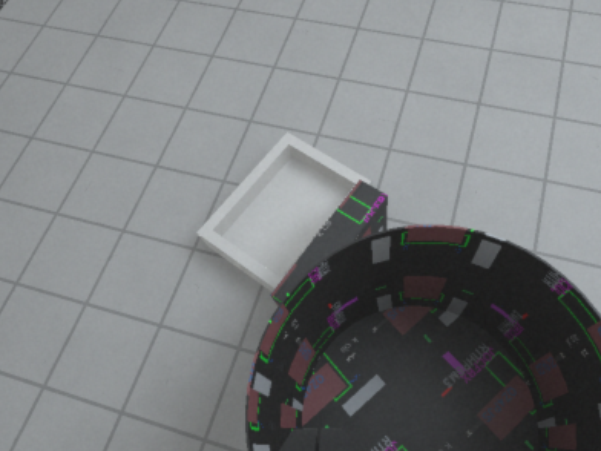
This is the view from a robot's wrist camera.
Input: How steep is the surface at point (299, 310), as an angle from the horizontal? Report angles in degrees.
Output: 89
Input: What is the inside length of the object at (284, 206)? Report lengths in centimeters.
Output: 7.8
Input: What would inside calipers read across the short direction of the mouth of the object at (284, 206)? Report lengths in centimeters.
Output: 5.6
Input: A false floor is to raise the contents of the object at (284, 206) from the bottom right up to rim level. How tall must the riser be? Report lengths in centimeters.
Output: 1.5
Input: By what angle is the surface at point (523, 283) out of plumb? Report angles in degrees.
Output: 1
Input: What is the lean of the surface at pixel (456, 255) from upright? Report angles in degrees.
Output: 1
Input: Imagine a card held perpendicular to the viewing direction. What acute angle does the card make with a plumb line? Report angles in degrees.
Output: 63
